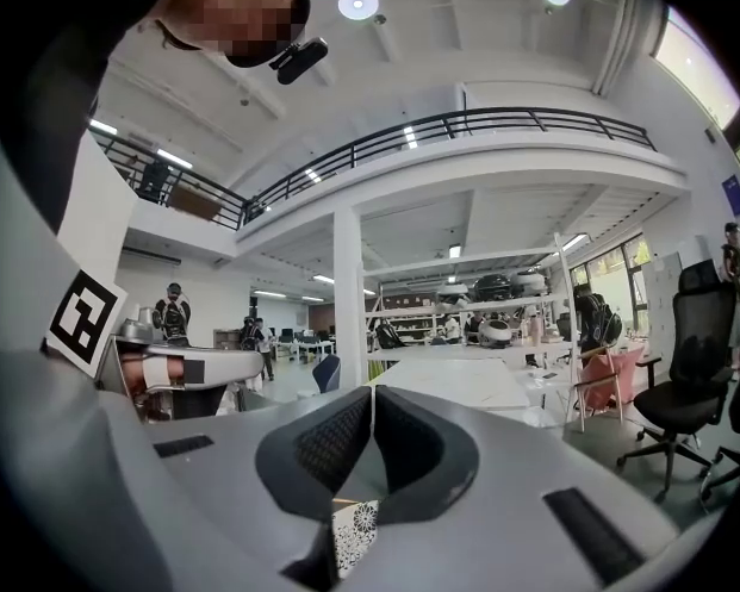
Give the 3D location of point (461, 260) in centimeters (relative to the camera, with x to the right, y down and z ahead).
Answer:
(82.3, -32.3, 149.5)

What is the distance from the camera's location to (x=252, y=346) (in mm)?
3117

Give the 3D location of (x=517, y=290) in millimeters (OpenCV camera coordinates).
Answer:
(1247, -53, 1263)

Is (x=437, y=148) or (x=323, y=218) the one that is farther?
(x=323, y=218)

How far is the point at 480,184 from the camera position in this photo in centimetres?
144.5

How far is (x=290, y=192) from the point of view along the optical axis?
251.6 centimetres

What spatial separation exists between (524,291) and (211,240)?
4234mm

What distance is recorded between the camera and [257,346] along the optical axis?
3.23 m

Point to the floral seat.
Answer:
(353, 534)

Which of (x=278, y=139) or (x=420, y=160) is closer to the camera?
(x=420, y=160)

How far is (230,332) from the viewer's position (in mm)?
3447

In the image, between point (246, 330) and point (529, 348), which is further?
point (246, 330)

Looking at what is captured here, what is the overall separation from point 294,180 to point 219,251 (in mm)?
1761

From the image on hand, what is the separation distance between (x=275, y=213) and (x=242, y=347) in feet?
8.19

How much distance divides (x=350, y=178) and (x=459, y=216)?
164.0 cm

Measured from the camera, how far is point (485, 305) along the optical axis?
51.27 inches

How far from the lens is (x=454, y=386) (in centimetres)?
71.8

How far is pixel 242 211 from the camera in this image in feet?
9.85
